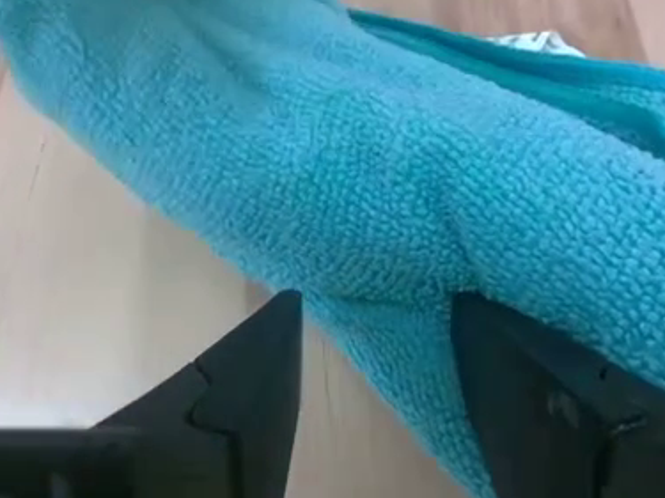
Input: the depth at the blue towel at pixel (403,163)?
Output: ~4.2 inches
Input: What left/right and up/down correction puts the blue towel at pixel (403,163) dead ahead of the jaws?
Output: right 0.2 inches, up 1.0 inches
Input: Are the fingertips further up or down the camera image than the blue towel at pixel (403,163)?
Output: down
